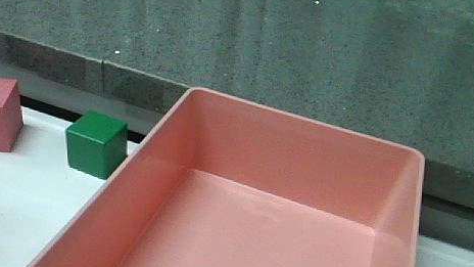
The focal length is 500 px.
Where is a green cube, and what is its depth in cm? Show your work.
Position in the image: (96, 138)
Opposite edges: (86, 171), (106, 116)
Size in the image = √((106 - 86)² + (171 - 116)²) = 59 px
Actual size ≈ 6.5 cm
Distance from the camera = focal length · actual size / size in the image = 500 · 6.5 / 59 = 55.1 cm
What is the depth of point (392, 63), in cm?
64.2
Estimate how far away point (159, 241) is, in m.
0.485
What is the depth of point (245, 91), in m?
0.543
